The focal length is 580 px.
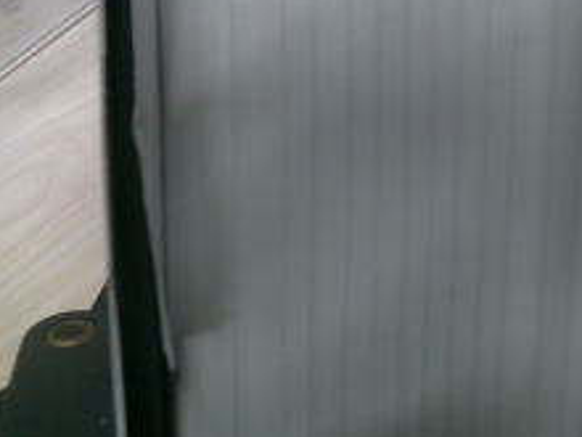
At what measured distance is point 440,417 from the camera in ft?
0.20

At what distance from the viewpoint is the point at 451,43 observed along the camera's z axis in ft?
0.18

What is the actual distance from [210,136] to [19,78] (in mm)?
220

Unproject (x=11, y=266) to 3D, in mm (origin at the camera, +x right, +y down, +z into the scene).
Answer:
(-125, 21, 251)

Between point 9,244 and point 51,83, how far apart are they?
7.4cm

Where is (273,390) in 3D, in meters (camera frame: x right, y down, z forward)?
(-0.002, 0.018, 0.060)

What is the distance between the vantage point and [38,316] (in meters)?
0.26

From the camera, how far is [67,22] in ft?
0.78

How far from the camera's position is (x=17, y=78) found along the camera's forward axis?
0.24 meters

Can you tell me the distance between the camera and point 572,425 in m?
0.06

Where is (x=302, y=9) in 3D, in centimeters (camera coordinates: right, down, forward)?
(0.1, -2.0, 5.4)

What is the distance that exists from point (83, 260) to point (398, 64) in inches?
8.93

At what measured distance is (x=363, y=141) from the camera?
5.7 cm

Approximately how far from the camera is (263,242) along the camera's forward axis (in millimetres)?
58

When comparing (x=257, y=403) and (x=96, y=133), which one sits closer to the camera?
(x=257, y=403)

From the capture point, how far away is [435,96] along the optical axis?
56 millimetres

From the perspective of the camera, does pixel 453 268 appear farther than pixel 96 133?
No

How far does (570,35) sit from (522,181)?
0.048 feet

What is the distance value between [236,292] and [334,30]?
27mm

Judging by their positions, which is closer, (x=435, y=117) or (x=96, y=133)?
(x=435, y=117)
